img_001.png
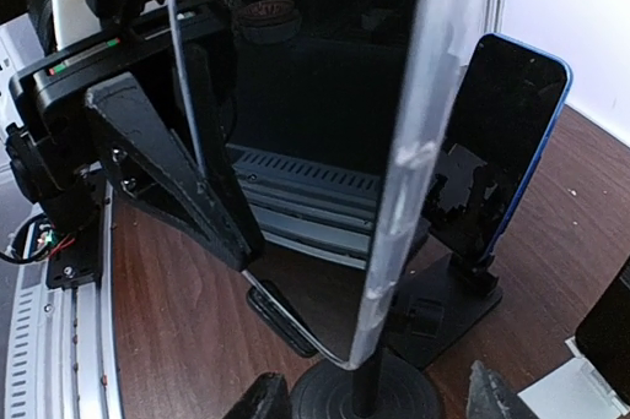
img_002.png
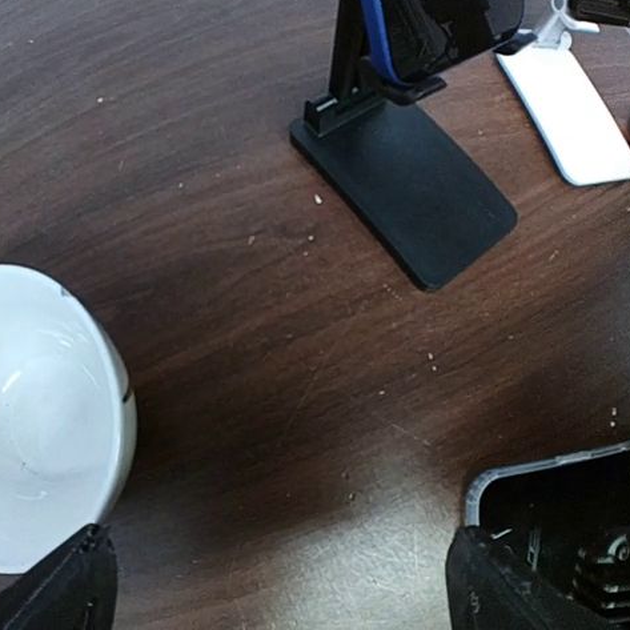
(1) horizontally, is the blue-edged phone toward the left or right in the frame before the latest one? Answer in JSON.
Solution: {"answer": "right"}
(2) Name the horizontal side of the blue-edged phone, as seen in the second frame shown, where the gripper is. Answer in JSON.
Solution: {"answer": "left"}
